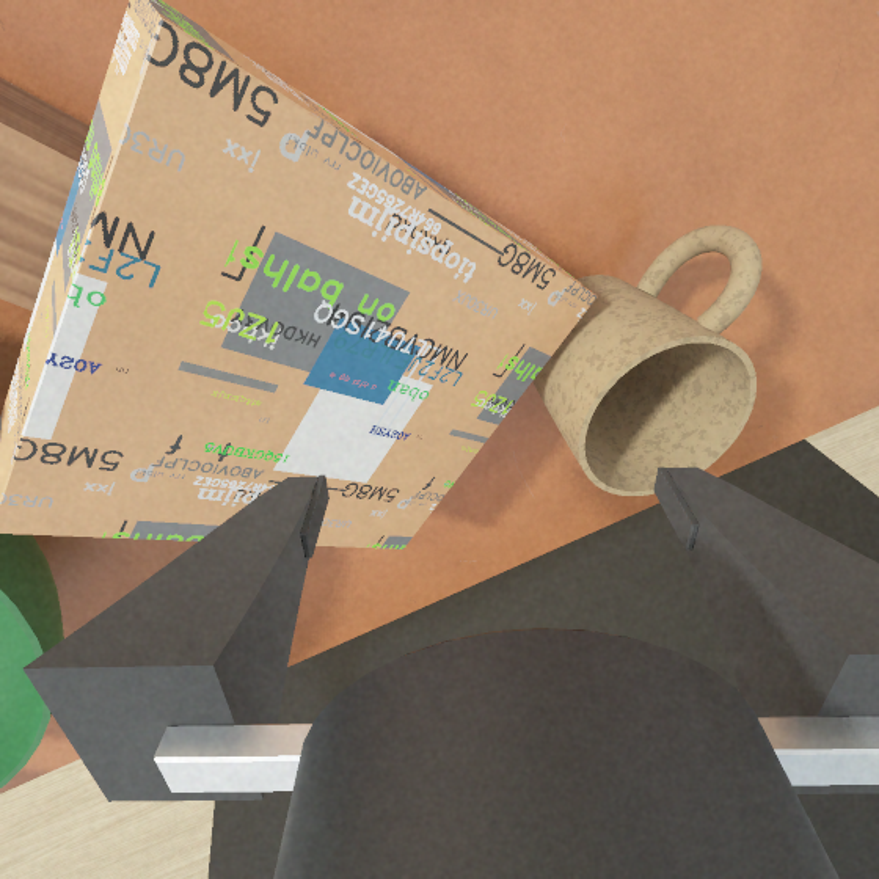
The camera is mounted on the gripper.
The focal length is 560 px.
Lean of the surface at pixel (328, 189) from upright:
73 deg
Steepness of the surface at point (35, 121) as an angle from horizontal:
90 deg
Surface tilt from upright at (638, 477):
2 deg
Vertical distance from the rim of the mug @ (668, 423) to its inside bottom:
6.8 centimeters
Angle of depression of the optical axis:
52 deg
